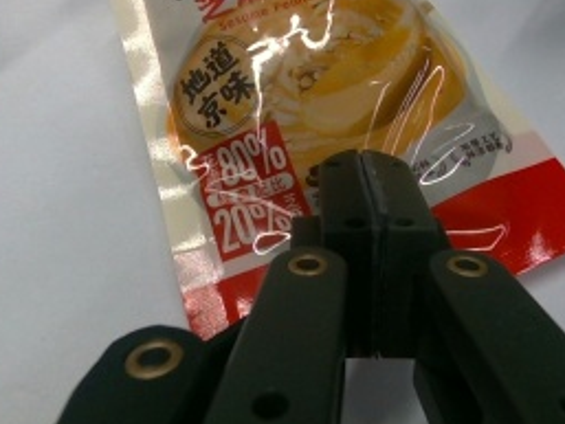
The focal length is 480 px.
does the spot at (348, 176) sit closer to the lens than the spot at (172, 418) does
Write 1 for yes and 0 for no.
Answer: 0
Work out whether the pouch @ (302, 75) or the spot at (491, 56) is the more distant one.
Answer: spot at (491, 56)
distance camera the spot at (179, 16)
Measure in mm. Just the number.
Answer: 126
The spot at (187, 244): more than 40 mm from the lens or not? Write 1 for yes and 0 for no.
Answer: 1
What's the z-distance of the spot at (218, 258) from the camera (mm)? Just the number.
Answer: 102
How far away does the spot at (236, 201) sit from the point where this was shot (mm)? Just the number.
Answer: 105
